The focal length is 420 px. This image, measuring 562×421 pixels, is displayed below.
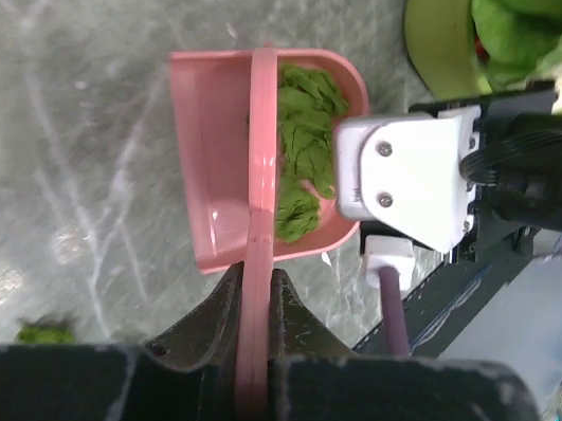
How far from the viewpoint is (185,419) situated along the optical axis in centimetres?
5.0

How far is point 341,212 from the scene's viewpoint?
172 millimetres

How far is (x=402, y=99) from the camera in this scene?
375 mm

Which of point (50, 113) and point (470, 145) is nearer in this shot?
point (470, 145)

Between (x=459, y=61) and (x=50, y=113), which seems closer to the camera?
(x=50, y=113)

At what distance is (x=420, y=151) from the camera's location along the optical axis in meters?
0.155

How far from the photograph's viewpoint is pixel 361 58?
0.338 meters

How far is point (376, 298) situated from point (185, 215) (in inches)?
8.94

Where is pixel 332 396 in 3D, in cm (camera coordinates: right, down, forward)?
(0.4, 1.5, 3.2)

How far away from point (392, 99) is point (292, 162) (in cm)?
13.4

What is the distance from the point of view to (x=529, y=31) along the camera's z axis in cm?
25.8

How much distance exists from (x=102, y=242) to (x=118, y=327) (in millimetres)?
61

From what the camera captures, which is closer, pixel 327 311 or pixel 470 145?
pixel 470 145

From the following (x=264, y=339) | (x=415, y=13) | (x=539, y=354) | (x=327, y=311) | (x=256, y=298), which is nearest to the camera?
(x=264, y=339)

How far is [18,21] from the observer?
0.690ft

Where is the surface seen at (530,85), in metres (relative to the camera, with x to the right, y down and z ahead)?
(0.138, -0.069, 0.230)

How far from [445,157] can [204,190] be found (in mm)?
173

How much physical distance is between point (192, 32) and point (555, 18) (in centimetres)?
21.6

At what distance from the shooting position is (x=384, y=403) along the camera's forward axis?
3.2 cm

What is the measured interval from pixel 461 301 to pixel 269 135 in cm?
44.1

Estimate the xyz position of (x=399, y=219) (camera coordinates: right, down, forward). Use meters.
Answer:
(0.047, 0.004, 0.163)

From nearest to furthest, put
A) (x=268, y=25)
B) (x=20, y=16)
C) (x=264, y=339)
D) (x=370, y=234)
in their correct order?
1. (x=264, y=339)
2. (x=370, y=234)
3. (x=20, y=16)
4. (x=268, y=25)

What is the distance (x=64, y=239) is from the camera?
0.243 m
